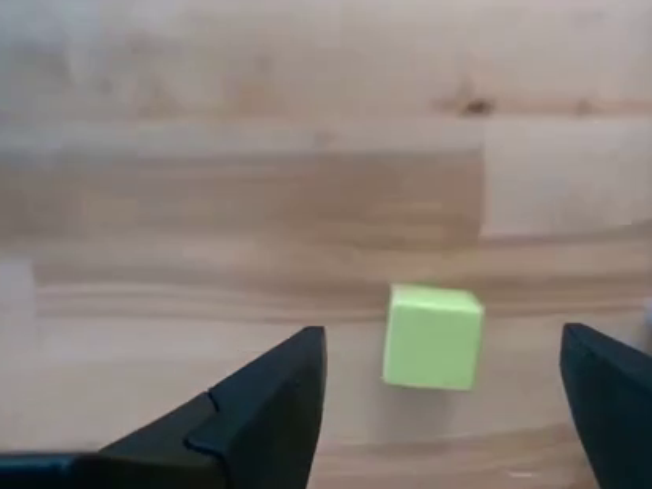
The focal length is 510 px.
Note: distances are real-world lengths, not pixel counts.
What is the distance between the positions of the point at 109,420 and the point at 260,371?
159 mm

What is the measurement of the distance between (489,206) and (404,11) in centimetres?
8.0

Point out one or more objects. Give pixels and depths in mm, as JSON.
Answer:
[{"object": "yellow-green cube", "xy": [435, 339], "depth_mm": 169}]

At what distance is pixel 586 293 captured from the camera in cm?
19.5

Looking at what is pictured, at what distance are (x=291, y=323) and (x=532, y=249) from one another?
10.0 cm

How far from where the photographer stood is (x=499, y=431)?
204 mm

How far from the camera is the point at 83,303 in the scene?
21.2 centimetres

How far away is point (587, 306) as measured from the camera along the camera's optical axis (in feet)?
0.641

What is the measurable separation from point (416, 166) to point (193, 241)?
9.1 cm

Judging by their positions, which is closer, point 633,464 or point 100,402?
point 633,464

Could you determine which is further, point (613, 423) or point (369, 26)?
point (369, 26)

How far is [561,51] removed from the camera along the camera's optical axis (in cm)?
18.8

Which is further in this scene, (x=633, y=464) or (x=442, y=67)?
(x=442, y=67)

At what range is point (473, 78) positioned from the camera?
19.2 cm

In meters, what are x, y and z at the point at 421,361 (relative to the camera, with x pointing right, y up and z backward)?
(0.033, -0.040, -0.170)

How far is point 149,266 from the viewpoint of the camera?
0.686 feet

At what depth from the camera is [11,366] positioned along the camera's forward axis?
0.217 meters

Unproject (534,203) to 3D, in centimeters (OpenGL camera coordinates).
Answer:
(8.2, 1.6, -19.4)
